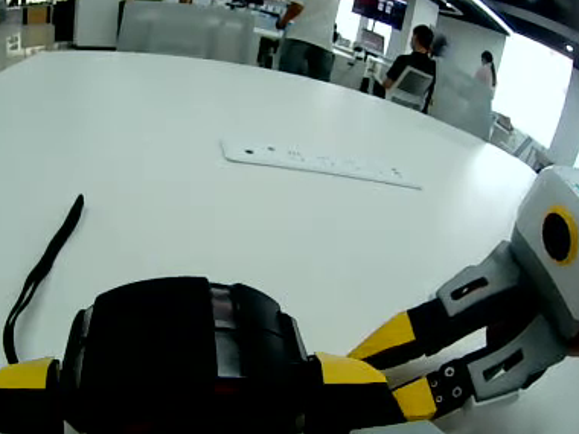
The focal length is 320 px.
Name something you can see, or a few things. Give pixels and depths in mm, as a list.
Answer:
- tape measure [182, 378]: 68 mm

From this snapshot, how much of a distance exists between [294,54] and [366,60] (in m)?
1.38

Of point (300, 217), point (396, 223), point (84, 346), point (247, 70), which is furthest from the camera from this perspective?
point (247, 70)

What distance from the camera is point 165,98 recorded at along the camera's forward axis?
1.481ft

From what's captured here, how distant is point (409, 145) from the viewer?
63.1 centimetres

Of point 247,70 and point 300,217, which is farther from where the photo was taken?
point 247,70

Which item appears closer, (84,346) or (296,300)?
(84,346)

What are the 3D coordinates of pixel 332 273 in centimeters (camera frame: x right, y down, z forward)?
(3.5, 4.3, 24.6)

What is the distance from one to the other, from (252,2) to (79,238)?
5267 millimetres

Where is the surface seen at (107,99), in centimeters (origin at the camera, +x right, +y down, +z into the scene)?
(-25.6, -17.3, 39.2)

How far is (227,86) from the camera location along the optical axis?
1.950ft

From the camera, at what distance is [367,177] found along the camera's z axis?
417 millimetres

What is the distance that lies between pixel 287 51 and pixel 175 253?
3364 millimetres

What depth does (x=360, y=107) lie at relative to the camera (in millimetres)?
779

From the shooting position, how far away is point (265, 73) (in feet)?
2.62

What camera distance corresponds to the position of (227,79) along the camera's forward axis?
2.086 ft

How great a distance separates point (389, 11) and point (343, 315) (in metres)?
5.96

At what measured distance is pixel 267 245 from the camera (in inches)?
9.76
